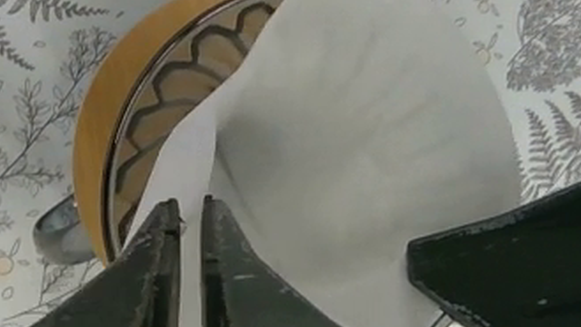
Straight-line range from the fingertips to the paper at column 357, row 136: 2 inches.
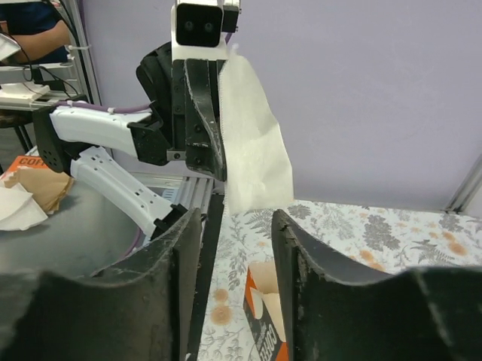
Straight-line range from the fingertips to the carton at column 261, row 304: 14 inches.
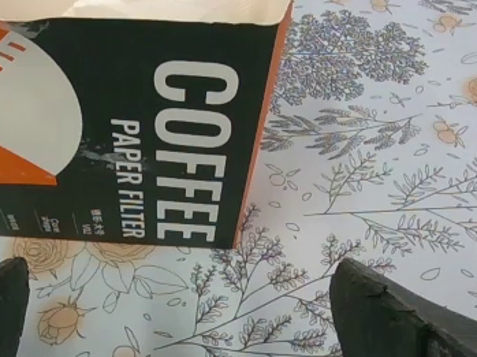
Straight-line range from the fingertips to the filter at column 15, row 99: 3 inches.
